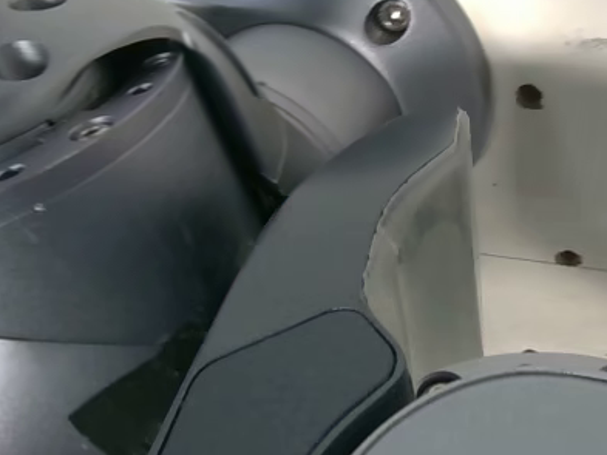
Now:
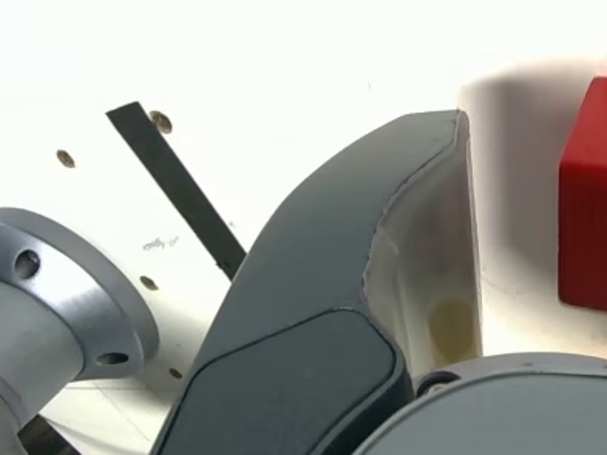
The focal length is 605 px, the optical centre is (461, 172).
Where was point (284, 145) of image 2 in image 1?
out of view
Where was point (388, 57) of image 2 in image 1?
out of view
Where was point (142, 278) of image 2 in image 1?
[525, 88]
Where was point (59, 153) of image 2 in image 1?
out of view
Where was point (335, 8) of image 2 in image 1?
out of view
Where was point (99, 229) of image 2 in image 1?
out of view
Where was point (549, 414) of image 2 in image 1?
on the gripper
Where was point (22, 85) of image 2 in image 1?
out of view
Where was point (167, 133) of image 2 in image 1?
out of view
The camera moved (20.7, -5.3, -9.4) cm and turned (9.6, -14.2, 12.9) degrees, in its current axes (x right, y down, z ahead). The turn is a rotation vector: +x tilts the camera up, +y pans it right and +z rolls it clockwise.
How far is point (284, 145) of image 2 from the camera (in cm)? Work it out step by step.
Match in image 1: out of view, so can't triangulate
Depth by eye ≈ 19.8 cm
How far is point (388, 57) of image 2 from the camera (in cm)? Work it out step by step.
Match in image 1: out of view, so can't triangulate
Depth by eye ≈ 16.6 cm
